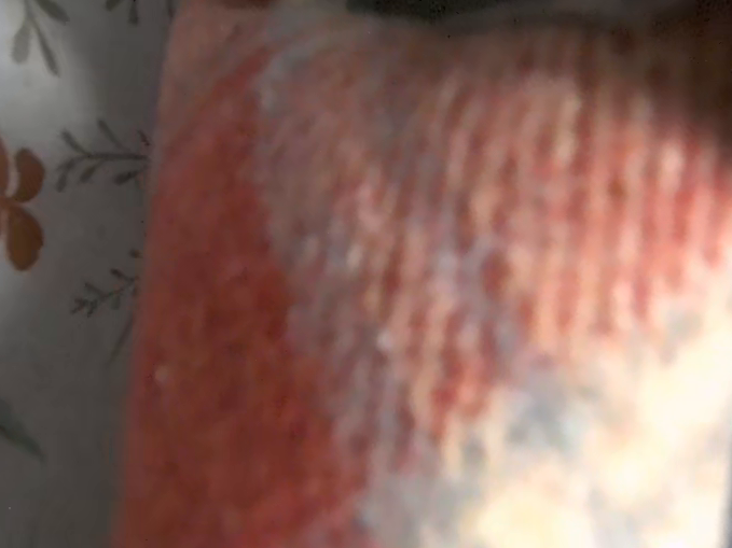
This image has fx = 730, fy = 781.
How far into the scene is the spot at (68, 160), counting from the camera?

4.4 inches

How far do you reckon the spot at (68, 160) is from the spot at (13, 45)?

0.7 inches

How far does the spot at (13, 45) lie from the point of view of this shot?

4.2 inches

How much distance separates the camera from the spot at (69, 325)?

4.4 inches

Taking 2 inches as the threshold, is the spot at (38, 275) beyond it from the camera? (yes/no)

yes

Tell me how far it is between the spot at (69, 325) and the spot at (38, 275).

0.3 inches

